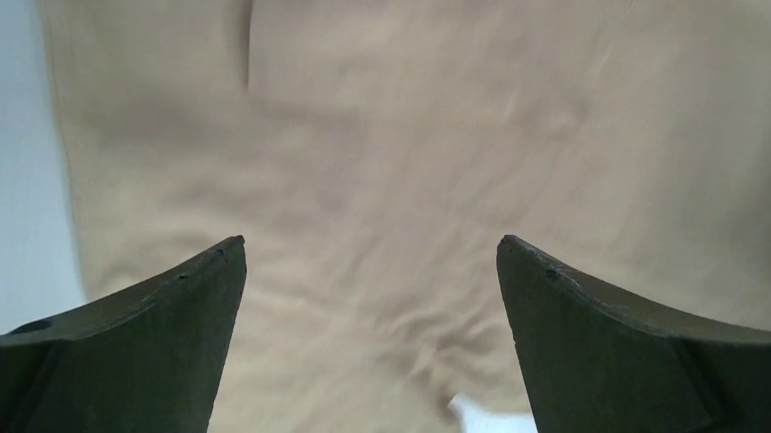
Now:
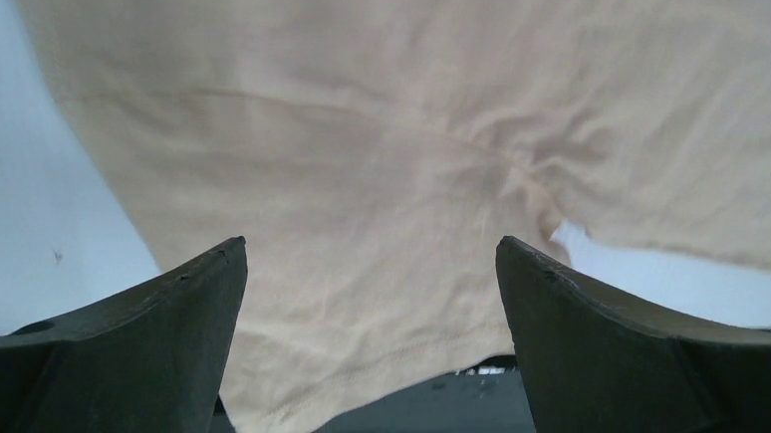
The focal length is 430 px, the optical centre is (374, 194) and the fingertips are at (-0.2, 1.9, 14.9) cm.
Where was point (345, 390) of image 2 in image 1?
out of view
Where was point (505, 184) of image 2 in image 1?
[415, 365]
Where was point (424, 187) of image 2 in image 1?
[353, 364]
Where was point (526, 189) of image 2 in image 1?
[431, 368]
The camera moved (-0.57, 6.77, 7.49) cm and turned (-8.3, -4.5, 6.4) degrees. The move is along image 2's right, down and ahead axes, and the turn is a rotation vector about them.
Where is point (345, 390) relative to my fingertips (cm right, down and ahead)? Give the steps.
In image 1: out of view, so can't triangulate
Depth ~ 23.3 cm
Right of the camera = (x - centre x) * depth / focal length = (345 - 374) * 23.3 / 430 = -1.6 cm
Down from the camera = (y - centre y) * depth / focal length = (390 - 194) * 23.3 / 430 = 10.6 cm
From the fingertips = (right, down, depth) - fingertips = (-1.6, 10.6, 23.3) - (-0.2, 1.9, 14.9) = (-1.4, 8.7, 8.4) cm
Would closing now pinch that exact spot? no
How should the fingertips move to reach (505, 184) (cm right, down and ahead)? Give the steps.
In image 1: (415, 365)
Lens distortion: small
With the camera's turn undone = (415, 365) rotated by (8.3, 4.5, -6.4) degrees = (462, 291)
Parallax in y = 291 - 184 = 107 px
Pixels from centre = 291 - 194 = 97 px
Depth = (focal length * move down - pixels from centre * move ahead) / parallax = (430 * 6.77 - 97 * 7.49) / 107 = (2911.1 - 726.53) / 107 = 2184.57 / 107 = 20.4 cm
Right of the camera = (x - centre x) * depth / focal length = (505 - 374) * 20.4 / 430 = 6.2 cm
Down from the camera = (y - centre y) * depth / focal length = (184 - 194) * 20.4 / 430 = -0.5 cm
From the fingertips = (right, down, depth) - fingertips = (6.2, -0.5, 20.4) - (-0.2, 1.9, 14.9) = (6.4, -2.4, 5.5) cm
Would closing now pinch that exact spot? no
